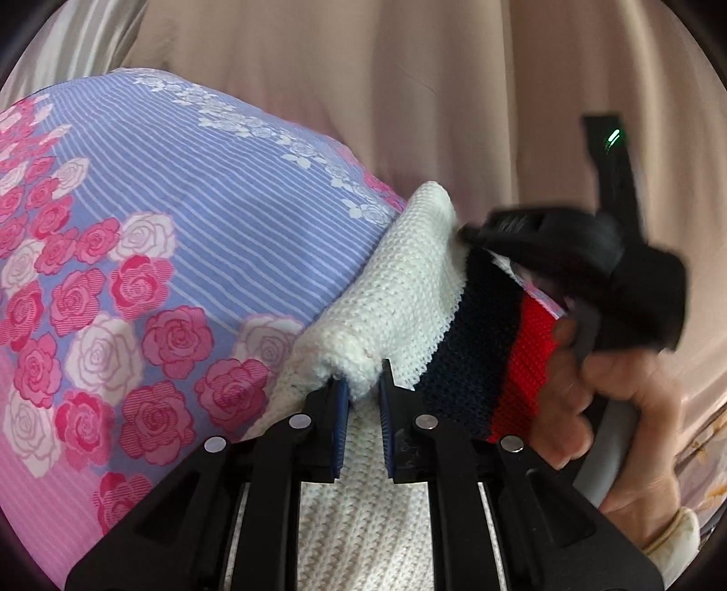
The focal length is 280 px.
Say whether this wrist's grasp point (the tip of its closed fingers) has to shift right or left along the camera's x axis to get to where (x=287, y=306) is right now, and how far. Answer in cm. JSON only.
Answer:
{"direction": "left", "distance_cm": 3.5}

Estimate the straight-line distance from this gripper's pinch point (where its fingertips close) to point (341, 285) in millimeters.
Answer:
48

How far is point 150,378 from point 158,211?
9.3 centimetres

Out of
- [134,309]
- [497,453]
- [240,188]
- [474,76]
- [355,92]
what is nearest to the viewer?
[497,453]

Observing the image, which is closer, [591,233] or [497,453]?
[497,453]

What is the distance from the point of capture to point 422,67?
0.713 feet

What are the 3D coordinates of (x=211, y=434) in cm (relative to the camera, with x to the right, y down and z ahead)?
(-5.7, 5.2, 8.7)

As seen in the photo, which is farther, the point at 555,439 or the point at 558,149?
the point at 558,149

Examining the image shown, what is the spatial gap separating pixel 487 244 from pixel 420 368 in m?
0.083

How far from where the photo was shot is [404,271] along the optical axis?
0.140 metres

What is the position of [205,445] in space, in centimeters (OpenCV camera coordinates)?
(-4.5, 4.2, 6.3)

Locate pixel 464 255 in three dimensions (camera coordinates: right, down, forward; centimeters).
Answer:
(7.3, -3.1, 18.7)

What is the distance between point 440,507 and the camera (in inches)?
1.90

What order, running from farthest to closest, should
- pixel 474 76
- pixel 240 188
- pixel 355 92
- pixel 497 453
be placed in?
pixel 355 92 → pixel 474 76 → pixel 240 188 → pixel 497 453

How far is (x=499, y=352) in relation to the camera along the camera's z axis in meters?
0.152

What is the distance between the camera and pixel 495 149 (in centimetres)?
24.4

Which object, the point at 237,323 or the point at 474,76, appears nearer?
the point at 237,323

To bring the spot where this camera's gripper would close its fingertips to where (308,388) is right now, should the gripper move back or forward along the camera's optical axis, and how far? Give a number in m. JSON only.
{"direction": "back", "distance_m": 0.027}

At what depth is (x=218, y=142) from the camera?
0.160 m

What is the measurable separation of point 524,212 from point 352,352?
4.76 inches

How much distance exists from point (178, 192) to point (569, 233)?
21.2 centimetres

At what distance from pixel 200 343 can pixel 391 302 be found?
0.088m

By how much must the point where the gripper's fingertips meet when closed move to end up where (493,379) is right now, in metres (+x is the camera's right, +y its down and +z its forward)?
(0.077, 0.012, 0.014)

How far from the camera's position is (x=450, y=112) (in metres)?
0.240

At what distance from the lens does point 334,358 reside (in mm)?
104

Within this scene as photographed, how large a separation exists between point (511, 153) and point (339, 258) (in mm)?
240

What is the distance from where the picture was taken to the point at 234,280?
0.411 feet
